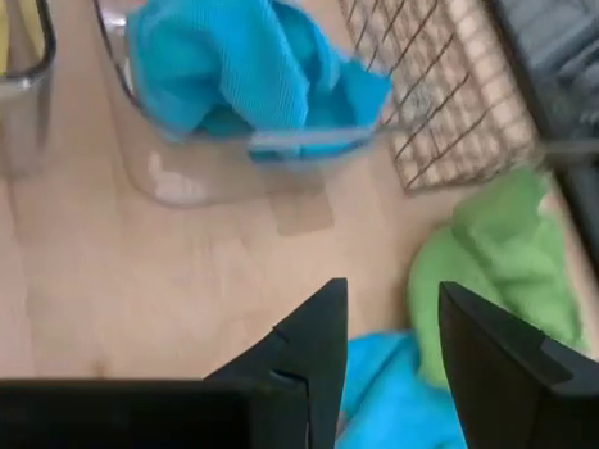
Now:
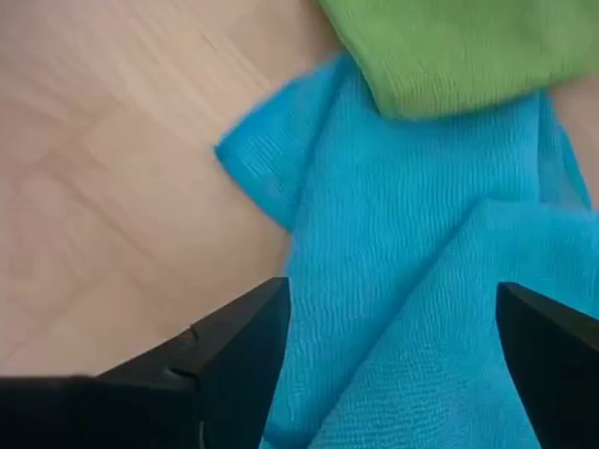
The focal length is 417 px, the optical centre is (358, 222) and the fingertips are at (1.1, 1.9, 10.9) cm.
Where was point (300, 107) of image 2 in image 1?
[376, 349]
